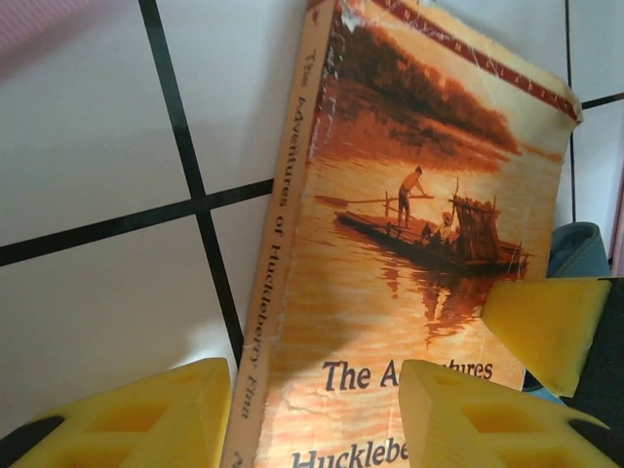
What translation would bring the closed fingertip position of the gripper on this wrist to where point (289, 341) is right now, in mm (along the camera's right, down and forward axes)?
(-7, -8, 2)

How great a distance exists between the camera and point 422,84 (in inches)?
4.26

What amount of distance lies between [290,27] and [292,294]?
0.075 m

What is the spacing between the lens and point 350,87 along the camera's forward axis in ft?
0.318

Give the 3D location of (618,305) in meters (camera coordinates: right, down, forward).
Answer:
(0.079, 0.018, 0.097)

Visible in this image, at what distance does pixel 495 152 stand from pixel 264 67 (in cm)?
8.0

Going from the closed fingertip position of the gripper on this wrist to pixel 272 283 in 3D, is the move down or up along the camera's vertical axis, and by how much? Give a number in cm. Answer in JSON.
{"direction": "up", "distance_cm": 2.2}

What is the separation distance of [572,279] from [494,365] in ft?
0.159

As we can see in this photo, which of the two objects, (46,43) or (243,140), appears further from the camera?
(243,140)

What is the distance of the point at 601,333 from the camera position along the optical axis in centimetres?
9.9

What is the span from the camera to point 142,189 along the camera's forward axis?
0.092 meters

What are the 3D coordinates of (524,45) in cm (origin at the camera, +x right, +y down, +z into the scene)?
(9.6, -8.6, 17.1)

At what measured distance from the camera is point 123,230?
0.091 m

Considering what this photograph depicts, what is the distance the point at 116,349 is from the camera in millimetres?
93

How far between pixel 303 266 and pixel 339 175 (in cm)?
2.5

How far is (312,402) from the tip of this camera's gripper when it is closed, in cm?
1.2

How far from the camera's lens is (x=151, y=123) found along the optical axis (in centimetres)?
9.2

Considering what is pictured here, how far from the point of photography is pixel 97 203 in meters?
0.088

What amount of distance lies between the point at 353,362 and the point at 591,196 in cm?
19.7

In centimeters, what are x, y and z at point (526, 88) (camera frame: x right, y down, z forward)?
(7.3, -5.0, 13.0)

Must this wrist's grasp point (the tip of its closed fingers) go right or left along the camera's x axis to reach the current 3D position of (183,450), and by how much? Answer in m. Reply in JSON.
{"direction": "left", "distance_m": 0.023}

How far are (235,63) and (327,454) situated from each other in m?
0.110

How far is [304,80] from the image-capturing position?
0.334 ft

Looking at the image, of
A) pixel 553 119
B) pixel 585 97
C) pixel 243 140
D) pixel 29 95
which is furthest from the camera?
pixel 585 97

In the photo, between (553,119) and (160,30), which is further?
(553,119)

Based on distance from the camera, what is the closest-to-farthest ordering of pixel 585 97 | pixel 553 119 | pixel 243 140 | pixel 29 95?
pixel 29 95 → pixel 243 140 → pixel 553 119 → pixel 585 97

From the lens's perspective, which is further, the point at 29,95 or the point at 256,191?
the point at 256,191
